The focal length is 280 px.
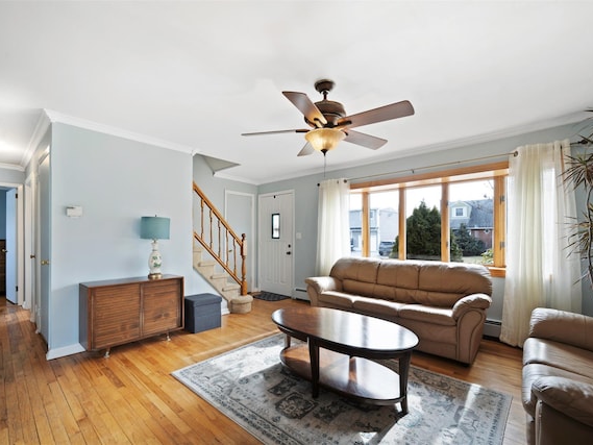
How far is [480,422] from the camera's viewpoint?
194cm

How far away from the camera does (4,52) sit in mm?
1972

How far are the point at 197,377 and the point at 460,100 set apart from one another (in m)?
3.49

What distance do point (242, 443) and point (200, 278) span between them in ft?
9.36

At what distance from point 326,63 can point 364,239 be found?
135 inches

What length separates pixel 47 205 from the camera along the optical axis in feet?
10.2

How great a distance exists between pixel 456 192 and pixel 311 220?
253 cm

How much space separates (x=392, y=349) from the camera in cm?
196

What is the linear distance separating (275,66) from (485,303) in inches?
113

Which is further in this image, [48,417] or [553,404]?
[48,417]

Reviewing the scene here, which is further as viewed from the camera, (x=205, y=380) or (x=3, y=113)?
(x=3, y=113)

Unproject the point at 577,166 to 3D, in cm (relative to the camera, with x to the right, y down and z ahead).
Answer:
(245, -49, 245)

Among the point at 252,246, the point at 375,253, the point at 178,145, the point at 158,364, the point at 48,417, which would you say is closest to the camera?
the point at 48,417

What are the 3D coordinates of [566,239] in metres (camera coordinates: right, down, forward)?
(2.83, 0.17, 2.96)

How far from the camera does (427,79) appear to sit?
230 cm

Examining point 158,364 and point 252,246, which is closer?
point 158,364

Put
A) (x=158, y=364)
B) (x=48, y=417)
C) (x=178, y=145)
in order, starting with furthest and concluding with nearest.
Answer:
(x=178, y=145) > (x=158, y=364) > (x=48, y=417)

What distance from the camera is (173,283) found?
3517 mm

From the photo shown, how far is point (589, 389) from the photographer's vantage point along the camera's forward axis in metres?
1.18

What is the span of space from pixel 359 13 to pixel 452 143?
2.80 metres

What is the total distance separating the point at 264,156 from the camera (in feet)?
15.0

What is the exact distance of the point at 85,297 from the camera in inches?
115

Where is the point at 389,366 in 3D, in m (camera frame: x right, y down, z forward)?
(0.90, 1.40, 2.75)
